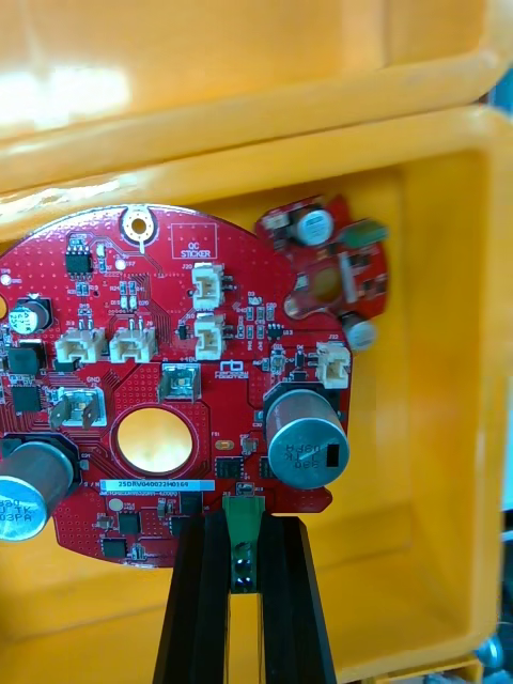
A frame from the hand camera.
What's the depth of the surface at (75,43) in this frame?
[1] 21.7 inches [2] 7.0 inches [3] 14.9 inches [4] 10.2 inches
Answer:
2
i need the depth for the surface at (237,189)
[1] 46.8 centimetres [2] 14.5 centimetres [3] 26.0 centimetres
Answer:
2
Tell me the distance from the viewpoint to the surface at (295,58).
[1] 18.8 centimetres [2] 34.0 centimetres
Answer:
1
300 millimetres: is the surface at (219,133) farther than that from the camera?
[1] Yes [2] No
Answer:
2
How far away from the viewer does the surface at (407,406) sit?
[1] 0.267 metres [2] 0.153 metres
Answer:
1
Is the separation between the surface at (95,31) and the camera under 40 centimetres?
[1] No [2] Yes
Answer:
2
